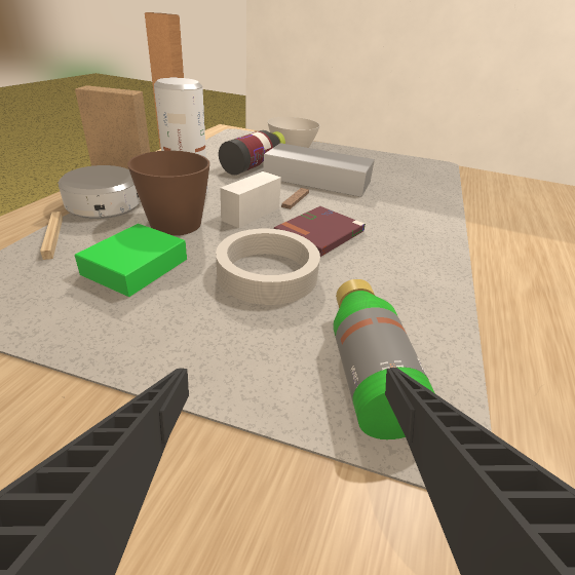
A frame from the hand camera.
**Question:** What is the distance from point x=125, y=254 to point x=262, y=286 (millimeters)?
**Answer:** 127

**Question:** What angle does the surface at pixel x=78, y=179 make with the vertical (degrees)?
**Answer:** 90

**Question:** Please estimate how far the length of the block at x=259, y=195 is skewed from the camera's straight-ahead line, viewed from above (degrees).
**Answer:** 33

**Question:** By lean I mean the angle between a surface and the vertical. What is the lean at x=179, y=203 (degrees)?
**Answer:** 11

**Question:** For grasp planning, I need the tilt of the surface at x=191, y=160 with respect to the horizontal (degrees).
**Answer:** 81

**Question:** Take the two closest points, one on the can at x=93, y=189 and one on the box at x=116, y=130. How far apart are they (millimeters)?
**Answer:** 21

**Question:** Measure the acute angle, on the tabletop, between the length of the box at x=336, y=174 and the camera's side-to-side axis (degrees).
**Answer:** 20

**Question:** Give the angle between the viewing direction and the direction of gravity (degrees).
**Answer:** 55

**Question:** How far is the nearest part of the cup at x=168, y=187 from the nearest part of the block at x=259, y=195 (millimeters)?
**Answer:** 15

